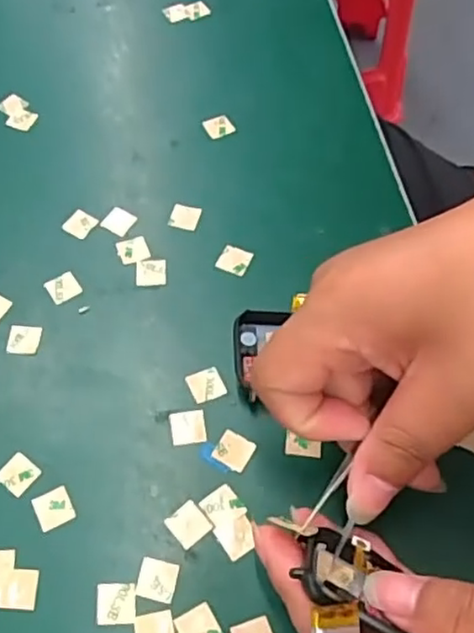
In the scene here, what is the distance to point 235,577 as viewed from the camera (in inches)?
10.34

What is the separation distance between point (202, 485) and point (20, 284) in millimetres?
141

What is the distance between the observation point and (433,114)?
2193 mm

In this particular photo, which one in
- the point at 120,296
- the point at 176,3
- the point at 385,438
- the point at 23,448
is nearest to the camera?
the point at 385,438

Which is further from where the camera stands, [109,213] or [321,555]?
[109,213]

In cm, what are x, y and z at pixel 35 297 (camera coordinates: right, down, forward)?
(-10.4, -1.0, 32.7)

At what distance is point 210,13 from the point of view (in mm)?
452

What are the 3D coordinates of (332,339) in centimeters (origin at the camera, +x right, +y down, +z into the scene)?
(3.2, 0.8, 22.9)

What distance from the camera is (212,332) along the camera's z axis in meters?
0.320

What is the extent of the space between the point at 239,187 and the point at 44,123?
0.129 m

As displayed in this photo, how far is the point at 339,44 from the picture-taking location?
43.2cm

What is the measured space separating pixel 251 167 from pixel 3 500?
0.743 feet

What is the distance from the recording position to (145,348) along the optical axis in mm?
314

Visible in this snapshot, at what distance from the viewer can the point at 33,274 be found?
333mm

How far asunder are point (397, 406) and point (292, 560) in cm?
6.6

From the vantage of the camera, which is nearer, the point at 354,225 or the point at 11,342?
the point at 11,342

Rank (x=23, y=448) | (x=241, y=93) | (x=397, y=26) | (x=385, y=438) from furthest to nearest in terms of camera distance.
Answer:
(x=397, y=26)
(x=241, y=93)
(x=23, y=448)
(x=385, y=438)

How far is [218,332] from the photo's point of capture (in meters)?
0.319

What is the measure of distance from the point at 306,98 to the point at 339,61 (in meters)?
0.038

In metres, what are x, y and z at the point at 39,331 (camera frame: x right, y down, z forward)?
(-0.098, 0.008, 0.316)

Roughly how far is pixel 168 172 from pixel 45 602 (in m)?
0.235

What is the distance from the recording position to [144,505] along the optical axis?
0.903 ft
